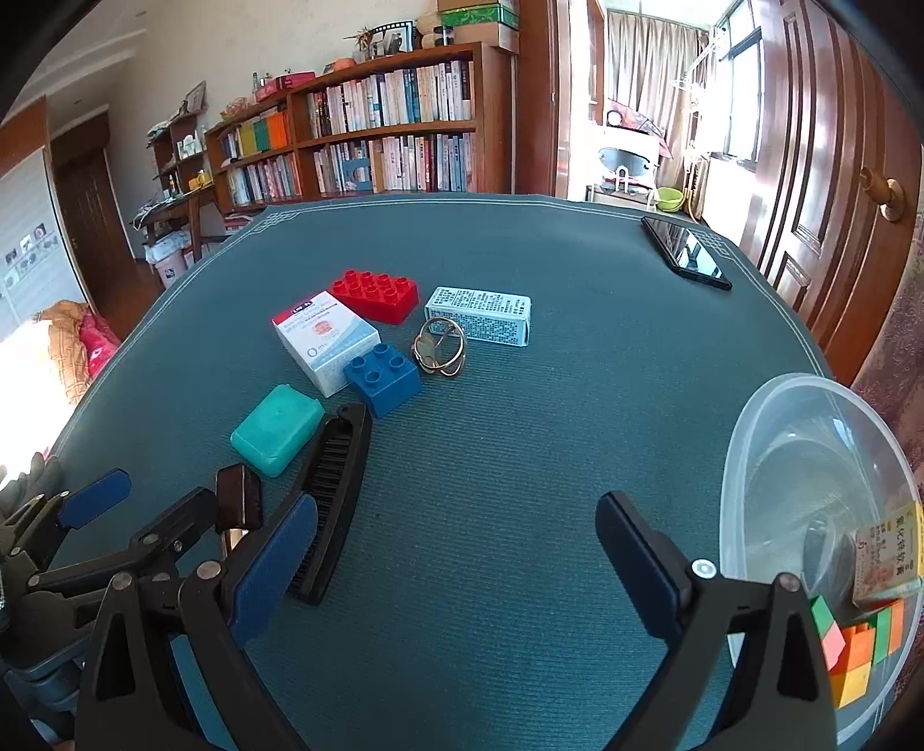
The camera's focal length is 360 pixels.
Q: From the camera's view, which side of the blue brick at pixel 384,376 should I push, left or right, to slide it away from the phone at pixel 685,252?
A: right
Q: Suppose something hits the black comb at pixel 335,491 on the side opposite the phone at pixel 685,252. Does the black comb at pixel 335,491 move right or left in the image?
A: right
